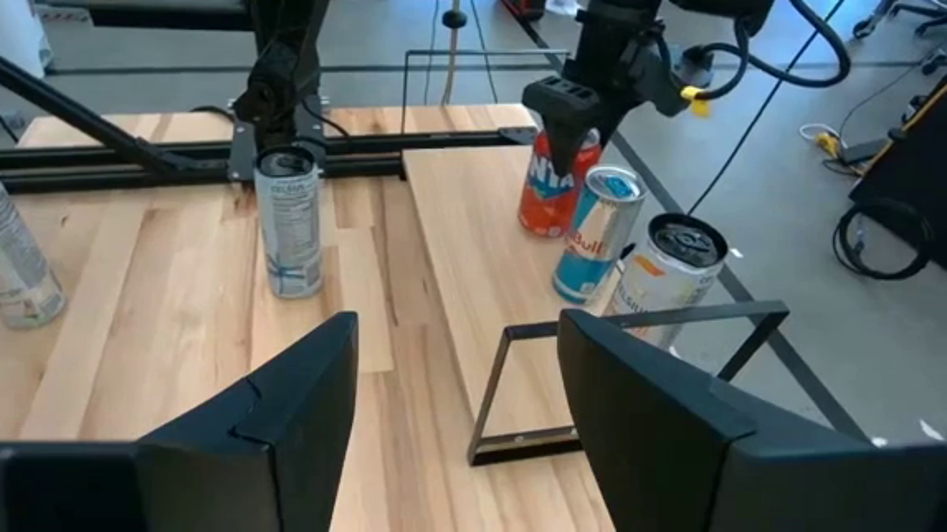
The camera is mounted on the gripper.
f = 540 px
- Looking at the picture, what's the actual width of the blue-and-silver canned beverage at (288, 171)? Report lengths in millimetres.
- around 52mm
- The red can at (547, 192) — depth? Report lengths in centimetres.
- around 54.0cm
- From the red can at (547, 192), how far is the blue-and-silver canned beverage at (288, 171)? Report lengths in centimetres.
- around 25.5cm
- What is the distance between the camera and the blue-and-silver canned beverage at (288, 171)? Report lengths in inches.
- around 19.1in
